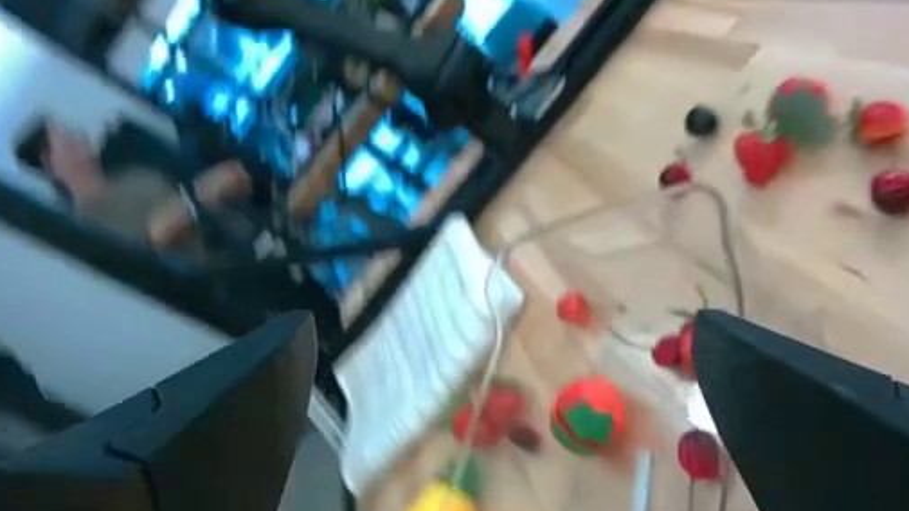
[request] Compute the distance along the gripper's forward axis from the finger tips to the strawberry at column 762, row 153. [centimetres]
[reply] That'd be 26.8 cm.
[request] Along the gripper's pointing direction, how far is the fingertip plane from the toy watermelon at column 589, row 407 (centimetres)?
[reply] Close to 19.4 cm.
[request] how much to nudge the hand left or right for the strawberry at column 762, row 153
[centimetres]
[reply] 17.7 cm right, approximately.
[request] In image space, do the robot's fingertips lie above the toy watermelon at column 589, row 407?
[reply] Yes.
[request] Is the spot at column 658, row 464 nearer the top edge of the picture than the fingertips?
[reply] No.
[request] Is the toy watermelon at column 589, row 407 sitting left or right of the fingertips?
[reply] Going by the photo, right.
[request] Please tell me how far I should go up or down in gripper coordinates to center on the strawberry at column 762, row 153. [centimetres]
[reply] The TCP, moving up or down in gripper coordinates to center on the strawberry at column 762, row 153, needs to go 2.8 cm down.
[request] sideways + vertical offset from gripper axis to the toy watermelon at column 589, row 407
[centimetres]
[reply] It's 6.3 cm right and 16.5 cm down in the gripper's frame.
